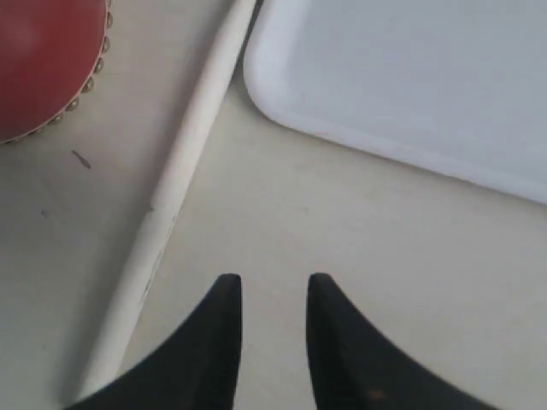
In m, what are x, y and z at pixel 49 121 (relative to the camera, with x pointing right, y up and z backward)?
(-0.109, 0.033, -0.209)

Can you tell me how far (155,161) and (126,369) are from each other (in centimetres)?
9.7

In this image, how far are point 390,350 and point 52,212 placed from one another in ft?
0.62

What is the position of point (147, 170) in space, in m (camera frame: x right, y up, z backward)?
(-0.061, 0.009, -0.207)

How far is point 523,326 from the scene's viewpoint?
0.17m

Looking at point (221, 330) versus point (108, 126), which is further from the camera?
point (108, 126)

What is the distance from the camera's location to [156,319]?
0.636ft

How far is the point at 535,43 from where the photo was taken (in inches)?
7.10

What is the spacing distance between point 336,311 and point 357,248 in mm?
91

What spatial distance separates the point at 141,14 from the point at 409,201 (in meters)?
0.17

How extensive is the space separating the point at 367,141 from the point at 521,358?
0.10m

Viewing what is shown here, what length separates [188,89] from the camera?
0.690ft

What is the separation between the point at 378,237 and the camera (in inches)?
7.13

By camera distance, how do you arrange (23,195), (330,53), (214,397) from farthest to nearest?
(23,195) → (330,53) → (214,397)

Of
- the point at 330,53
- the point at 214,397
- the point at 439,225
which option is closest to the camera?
the point at 214,397

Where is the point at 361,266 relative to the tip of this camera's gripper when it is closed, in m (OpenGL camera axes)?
(0.037, 0.000, -0.060)

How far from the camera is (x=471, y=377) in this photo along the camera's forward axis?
167 mm

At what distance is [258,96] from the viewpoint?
7.60 inches

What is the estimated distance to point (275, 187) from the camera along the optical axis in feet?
0.63

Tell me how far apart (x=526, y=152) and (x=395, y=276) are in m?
0.07

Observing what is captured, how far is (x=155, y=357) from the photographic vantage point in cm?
7.5

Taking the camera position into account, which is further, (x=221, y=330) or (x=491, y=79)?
(x=491, y=79)

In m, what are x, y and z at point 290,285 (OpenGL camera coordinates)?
(0.008, -0.043, -0.185)

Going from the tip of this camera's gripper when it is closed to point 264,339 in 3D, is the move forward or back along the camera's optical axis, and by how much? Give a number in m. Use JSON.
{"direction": "forward", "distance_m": 0.063}

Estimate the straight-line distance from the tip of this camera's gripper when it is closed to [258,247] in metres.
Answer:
0.07

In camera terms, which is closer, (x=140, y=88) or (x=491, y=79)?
(x=491, y=79)

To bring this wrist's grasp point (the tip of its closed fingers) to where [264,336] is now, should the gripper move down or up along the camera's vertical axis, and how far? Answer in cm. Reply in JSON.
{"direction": "down", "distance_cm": 3.1}
